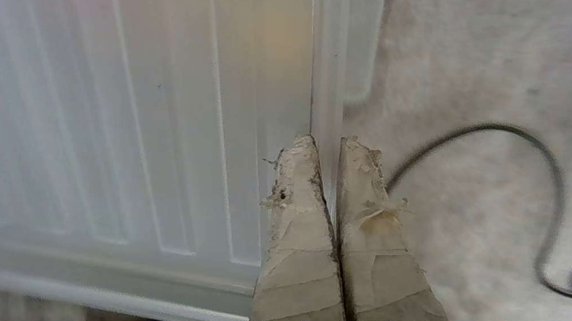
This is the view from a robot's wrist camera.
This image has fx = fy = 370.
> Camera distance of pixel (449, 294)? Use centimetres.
approximately 51.6cm
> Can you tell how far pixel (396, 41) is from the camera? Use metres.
approximately 0.356m
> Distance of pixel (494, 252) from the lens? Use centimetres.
approximately 48.0cm
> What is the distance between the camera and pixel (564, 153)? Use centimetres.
approximately 41.4cm
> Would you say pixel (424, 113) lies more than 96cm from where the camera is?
no
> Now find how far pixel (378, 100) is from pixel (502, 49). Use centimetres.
approximately 13.2cm
